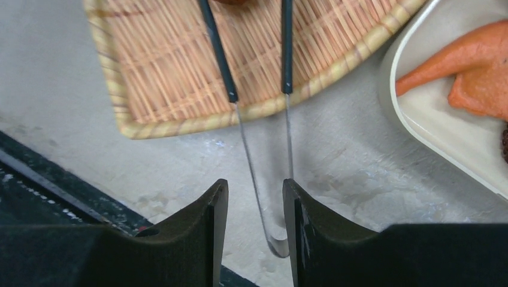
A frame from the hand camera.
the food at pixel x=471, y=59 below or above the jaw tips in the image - above
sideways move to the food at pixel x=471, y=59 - right 0.11 m
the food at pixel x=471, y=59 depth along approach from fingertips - 0.04 m
